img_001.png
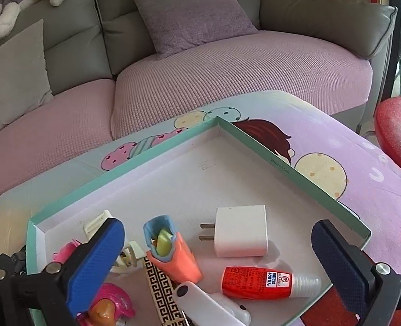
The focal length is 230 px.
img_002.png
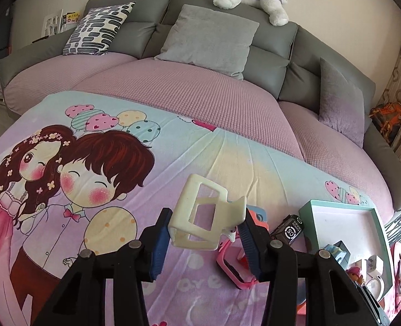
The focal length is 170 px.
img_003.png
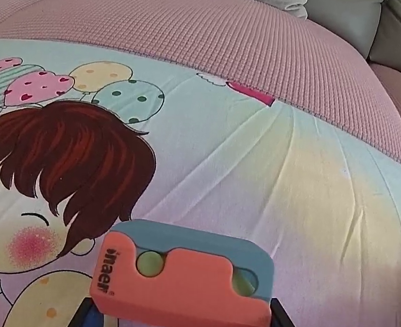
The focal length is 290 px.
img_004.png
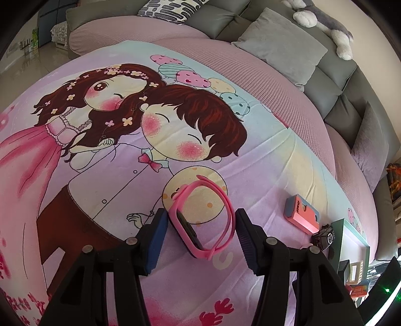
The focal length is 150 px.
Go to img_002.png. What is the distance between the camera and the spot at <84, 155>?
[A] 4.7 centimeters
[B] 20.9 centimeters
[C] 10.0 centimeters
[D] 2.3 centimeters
[B]
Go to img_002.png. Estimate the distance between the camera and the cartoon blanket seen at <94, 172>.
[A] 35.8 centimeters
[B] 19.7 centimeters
[B]
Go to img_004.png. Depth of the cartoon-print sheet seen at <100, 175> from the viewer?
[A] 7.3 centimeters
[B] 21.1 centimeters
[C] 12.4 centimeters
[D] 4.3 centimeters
[C]
